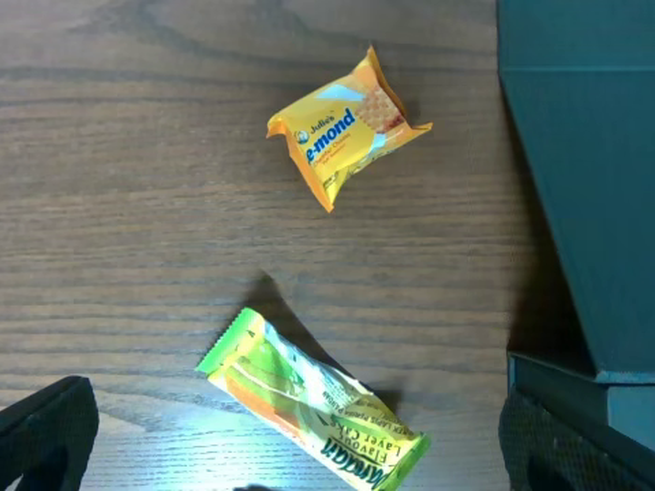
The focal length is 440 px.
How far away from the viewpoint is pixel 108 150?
25.8cm

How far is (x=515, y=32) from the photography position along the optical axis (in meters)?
0.275

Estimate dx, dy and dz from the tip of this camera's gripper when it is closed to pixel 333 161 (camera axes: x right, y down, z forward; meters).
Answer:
(0.011, -0.079, 0.143)

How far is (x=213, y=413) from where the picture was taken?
0.250 meters

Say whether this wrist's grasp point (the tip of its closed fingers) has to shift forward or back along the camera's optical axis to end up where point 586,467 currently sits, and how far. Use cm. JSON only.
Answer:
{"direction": "back", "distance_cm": 2.4}

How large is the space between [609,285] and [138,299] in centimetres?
23.8

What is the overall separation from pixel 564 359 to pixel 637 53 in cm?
19.2

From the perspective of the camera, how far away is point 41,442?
73 millimetres

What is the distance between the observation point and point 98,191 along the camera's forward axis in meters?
0.256

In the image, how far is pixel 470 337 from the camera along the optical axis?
0.853ft

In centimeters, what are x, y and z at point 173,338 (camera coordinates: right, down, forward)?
(-9.0, 5.4, 25.2)

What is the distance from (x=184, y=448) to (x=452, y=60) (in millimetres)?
277

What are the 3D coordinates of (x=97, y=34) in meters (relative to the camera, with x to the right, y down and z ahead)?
(-0.143, -0.131, 0.263)

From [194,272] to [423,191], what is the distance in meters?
0.142

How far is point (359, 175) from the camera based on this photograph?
0.865ft

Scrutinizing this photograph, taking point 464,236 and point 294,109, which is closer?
point 294,109

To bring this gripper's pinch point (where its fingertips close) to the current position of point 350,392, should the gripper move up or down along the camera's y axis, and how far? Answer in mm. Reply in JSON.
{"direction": "down", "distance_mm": 48}

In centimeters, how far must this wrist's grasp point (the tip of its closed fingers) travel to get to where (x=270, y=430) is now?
17.3

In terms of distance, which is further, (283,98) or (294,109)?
(283,98)

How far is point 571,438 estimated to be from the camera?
7.4 cm

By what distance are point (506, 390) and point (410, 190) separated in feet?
0.417

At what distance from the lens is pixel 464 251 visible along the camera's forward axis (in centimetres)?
26.3

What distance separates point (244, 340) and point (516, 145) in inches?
7.61

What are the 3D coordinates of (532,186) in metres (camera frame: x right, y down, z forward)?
(0.120, -0.035, 0.268)
